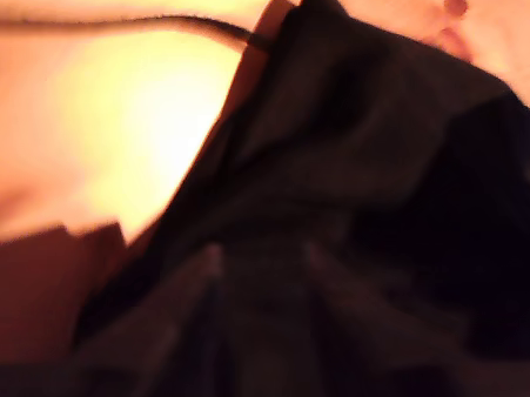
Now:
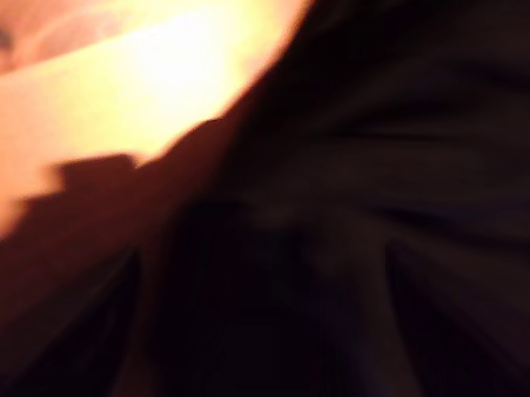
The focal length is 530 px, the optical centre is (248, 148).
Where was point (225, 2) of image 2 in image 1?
[79, 197]
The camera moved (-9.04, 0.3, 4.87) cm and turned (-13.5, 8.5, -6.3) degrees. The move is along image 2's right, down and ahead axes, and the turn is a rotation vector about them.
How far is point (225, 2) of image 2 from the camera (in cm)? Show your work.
Same point in image 1: (79, 197)
Lens distortion: small
With the camera's turn undone = (79, 197) rotated by (13.5, -8.5, 6.3) degrees = (-13, 46)
Shift in x = -13 - 225 = -238 px
Pixels from centre = -13 - 248 = -261 px
Depth = (focal length * move right - pixels from centre * move ahead) / shift = (530 * (-9.04) - (-261) * 4.87) / (-238) = (-4791.2 - (-1271.07)) / (-238) = -3520.13 / (-238) = 14.8 cm
